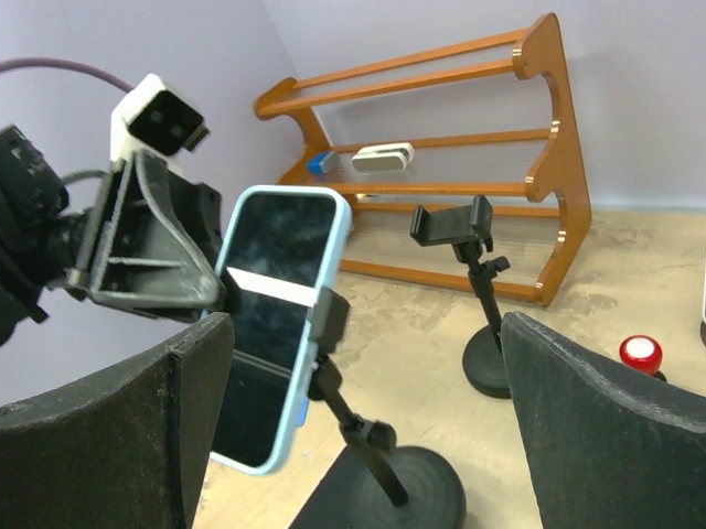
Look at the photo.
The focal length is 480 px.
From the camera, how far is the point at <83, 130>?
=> Around 69.6 centimetres.
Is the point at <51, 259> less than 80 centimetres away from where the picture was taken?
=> yes
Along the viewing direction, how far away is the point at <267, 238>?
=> Approximately 27.4 centimetres.
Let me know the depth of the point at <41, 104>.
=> Around 65.8 centimetres.
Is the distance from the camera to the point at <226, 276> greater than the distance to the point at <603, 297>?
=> no
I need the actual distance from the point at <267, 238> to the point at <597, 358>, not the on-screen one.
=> About 20.3 centimetres, straight-line.
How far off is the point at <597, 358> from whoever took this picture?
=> The depth is 10.1 centimetres.
